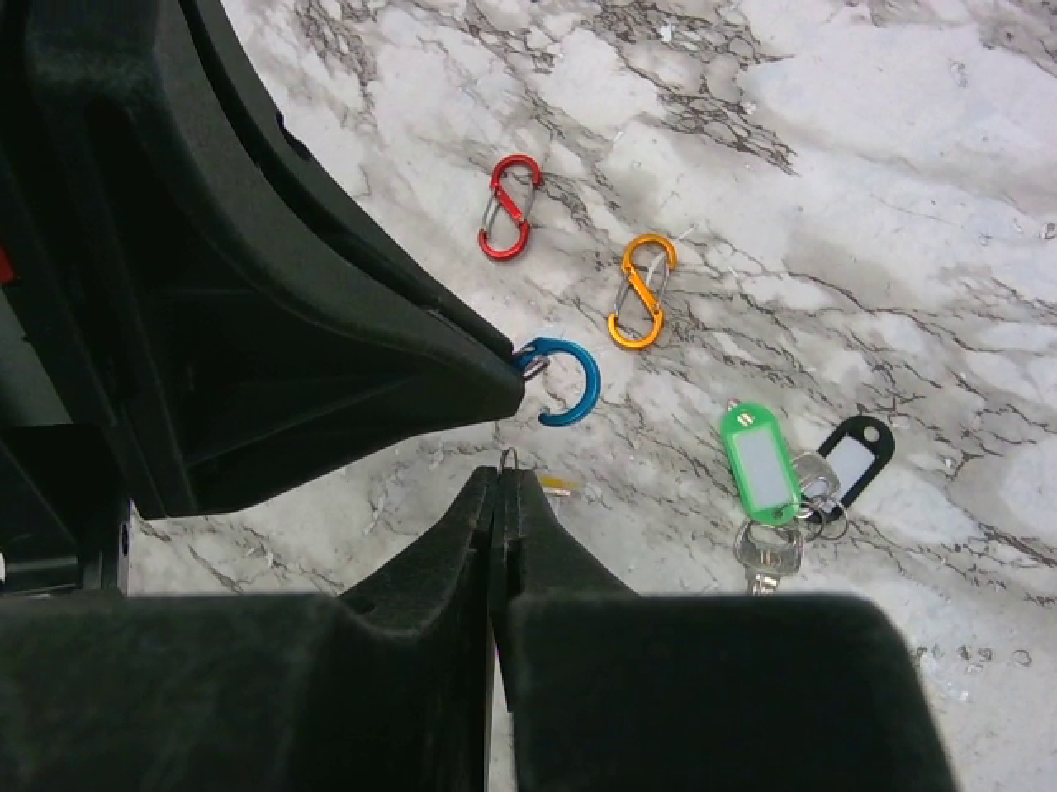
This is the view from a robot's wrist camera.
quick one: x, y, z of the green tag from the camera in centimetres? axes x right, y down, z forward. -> (8.8, 2.1, 25.4)
